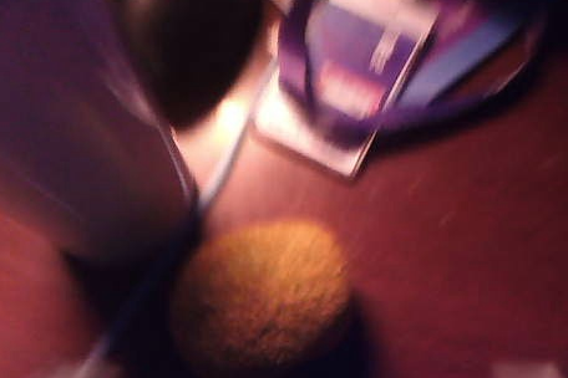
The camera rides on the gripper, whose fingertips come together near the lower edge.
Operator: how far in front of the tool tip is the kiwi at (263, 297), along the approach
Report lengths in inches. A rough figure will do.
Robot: 3 inches or so.
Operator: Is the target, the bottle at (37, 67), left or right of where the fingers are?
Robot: It's left for the bottle at (37, 67).
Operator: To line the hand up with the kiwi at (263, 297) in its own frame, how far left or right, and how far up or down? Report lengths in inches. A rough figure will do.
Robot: It's 1 inch left and 3 inches down.
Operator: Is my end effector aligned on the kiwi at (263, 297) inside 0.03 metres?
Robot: no
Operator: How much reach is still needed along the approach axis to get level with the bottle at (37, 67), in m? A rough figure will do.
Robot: Around 0.06 metres forward.
